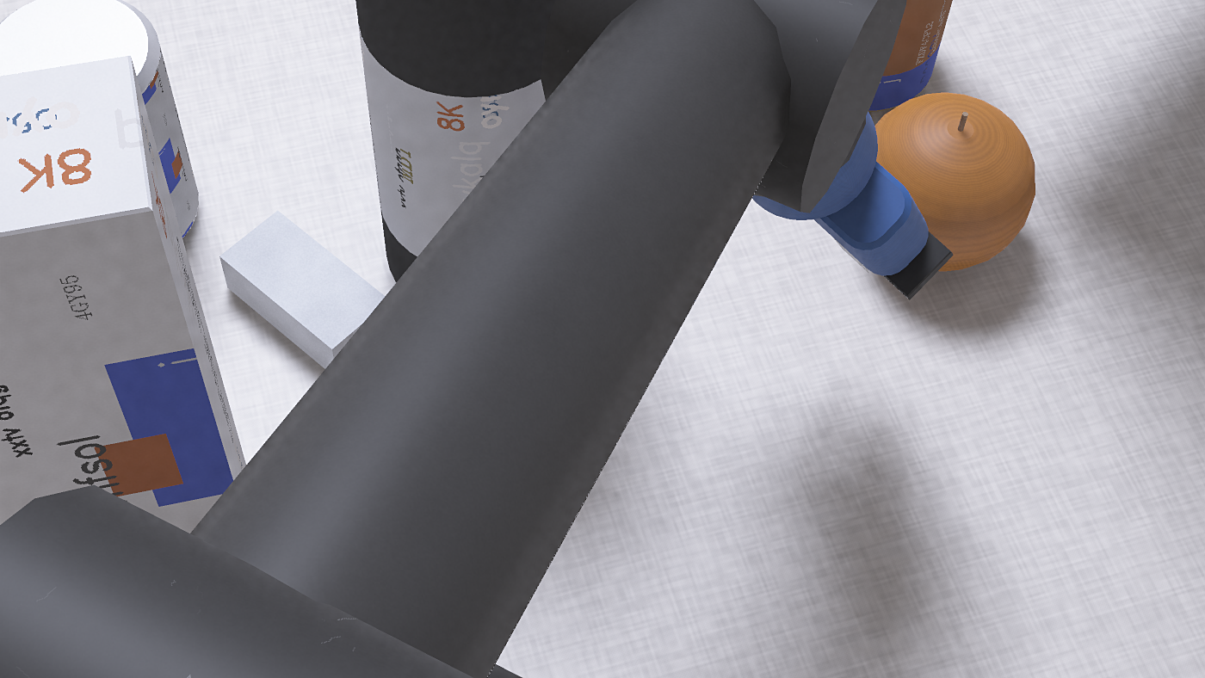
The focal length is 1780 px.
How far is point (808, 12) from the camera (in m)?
0.48
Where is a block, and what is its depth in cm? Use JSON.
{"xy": [299, 286], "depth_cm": 77.5}
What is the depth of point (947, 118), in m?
0.78
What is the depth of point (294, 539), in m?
0.29
